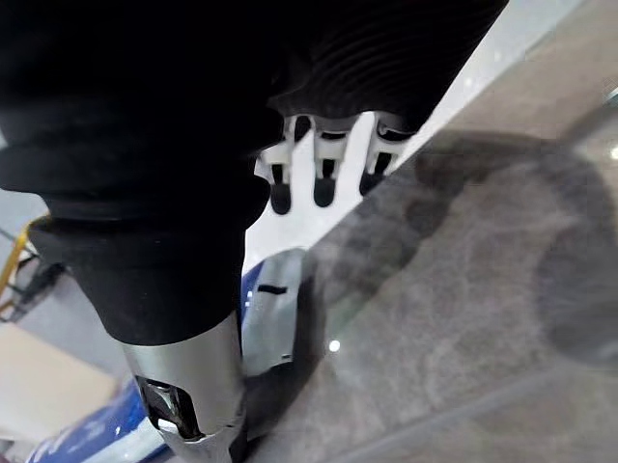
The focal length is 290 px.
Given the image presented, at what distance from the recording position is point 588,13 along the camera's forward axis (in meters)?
0.112

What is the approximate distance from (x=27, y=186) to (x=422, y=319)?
86mm

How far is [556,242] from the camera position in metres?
0.074

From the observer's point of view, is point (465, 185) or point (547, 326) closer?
point (547, 326)

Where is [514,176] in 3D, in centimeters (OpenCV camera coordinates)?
(6.4, -2.0, 8.9)

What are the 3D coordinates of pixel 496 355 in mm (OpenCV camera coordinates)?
(44, 25, 66)

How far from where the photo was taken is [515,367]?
2.46 inches

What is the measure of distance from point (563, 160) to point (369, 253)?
61mm

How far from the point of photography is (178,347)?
0.190ft

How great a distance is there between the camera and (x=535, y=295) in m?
0.070

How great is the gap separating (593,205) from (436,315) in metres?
0.047

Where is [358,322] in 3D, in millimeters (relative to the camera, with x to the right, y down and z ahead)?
(17, 24, 88)

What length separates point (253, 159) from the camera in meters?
0.054

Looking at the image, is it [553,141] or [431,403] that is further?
[553,141]

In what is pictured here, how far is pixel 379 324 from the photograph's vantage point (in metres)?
0.084

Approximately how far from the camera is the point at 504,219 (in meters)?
0.083

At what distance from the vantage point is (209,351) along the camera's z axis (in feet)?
0.201

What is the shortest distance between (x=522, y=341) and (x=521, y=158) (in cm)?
5.8

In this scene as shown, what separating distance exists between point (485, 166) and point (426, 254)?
3.7cm

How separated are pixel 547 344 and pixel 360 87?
0.068m
